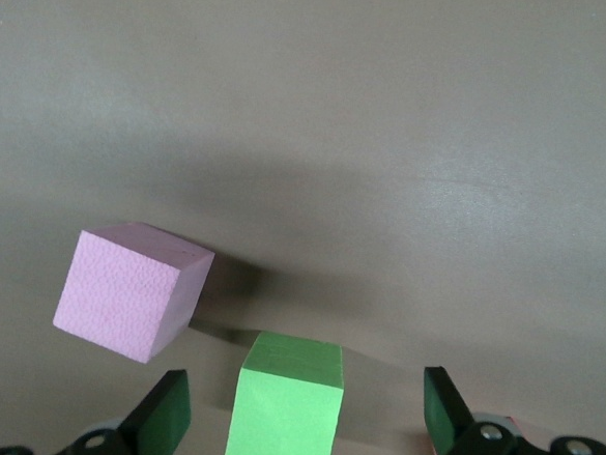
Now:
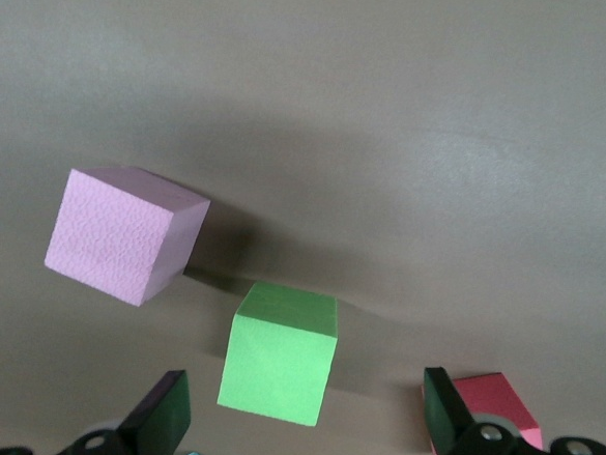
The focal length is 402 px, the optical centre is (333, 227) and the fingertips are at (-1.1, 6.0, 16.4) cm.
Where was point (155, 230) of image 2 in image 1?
[162, 287]
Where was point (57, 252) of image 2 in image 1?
[66, 312]
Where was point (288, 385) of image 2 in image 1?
[295, 438]
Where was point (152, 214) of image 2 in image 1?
[160, 272]
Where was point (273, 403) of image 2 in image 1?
out of view
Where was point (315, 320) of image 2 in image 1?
[321, 371]
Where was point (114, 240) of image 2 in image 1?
[122, 299]
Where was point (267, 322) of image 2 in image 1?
[274, 375]
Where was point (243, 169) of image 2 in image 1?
[246, 221]
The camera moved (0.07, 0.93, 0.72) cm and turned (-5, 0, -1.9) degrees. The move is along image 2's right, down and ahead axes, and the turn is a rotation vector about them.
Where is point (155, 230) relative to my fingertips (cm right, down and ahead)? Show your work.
In image 1: (162, 287)
Lens distortion: small
Without the rotation = (162, 287) rotated by (5, 0, 1.9) degrees = (162, 246)
Disparity in y = 246 - 230 = 16 px
Pixels from centre = 246 - 227 = 19 px
Depth = (focal length * move down - pixels from centre * move ahead) / disparity = (402 * 0.93 - 19 * 0.72) / 16 = (373.86 - 13.68) / 16 = 360.18 / 16 = 22.5 cm
Right of the camera = (x - centre x) * depth / focal length = (155 - 333) * 22.5 / 402 = -10.0 cm
Down from the camera = (y - centre y) * depth / focal length = (230 - 227) * 22.5 / 402 = 0.2 cm
Offset = (right, down, depth) - fingertips = (-10.0, 0.2, 22.5) - (-1.1, 6.0, 16.4) = (-8.9, -5.8, 6.1) cm
Between the fingers? no
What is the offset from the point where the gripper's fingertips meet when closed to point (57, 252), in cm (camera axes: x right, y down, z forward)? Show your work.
In image 1: (66, 312)
Lens distortion: small, but the parallax is too slight for a reliable depth
Depth by eye ~ 22.3 cm
Right of the camera ~ -15.5 cm
Down from the camera ~ 1.4 cm
Offset = (right, down, depth) - fingertips = (-15.5, 1.4, 22.3) - (-1.1, 6.0, 16.4) = (-14.4, -4.6, 5.9) cm
Between the fingers? no
